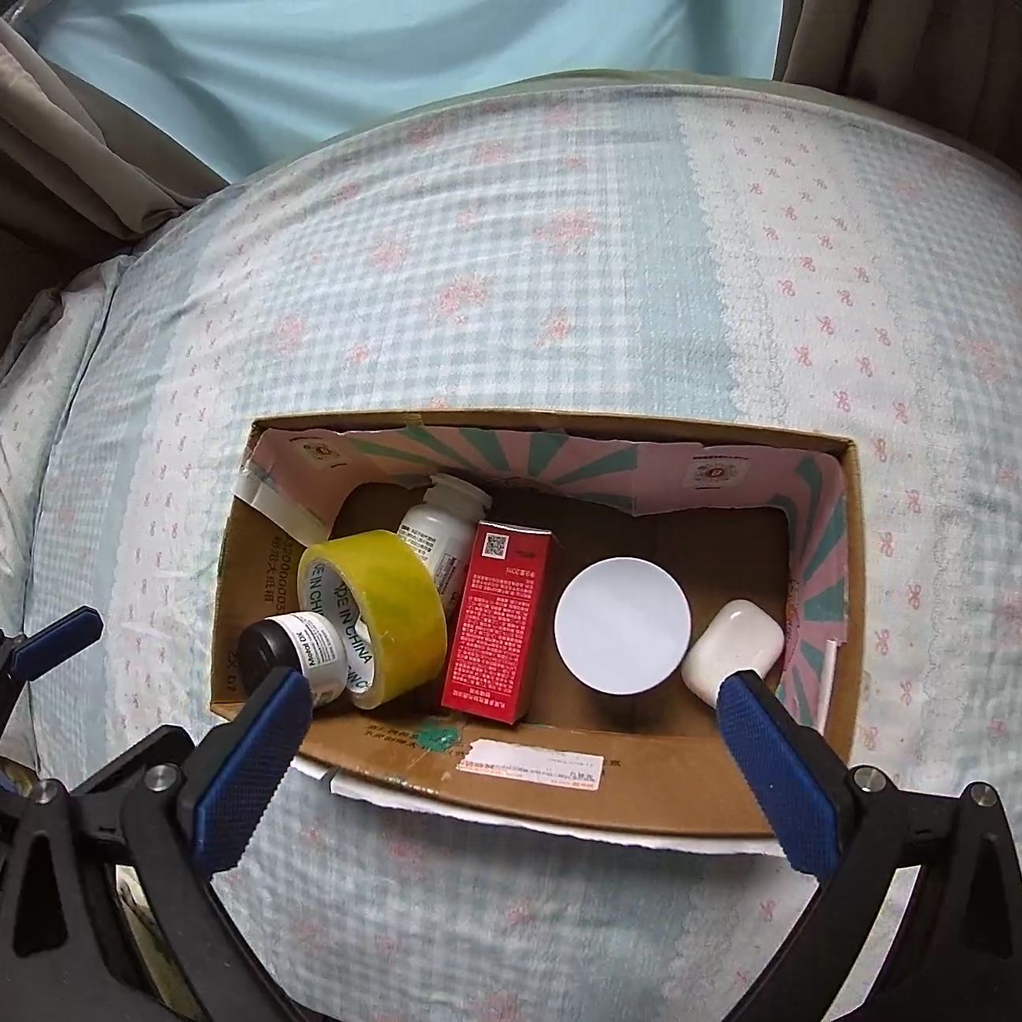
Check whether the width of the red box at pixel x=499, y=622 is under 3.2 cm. no
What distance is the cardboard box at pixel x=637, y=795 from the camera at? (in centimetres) roughly 17.4 cm
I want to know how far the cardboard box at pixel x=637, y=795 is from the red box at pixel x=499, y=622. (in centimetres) roughly 11.2 cm
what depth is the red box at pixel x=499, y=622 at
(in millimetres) roughly 248 mm
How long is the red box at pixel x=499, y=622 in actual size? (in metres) roughly 0.103 m
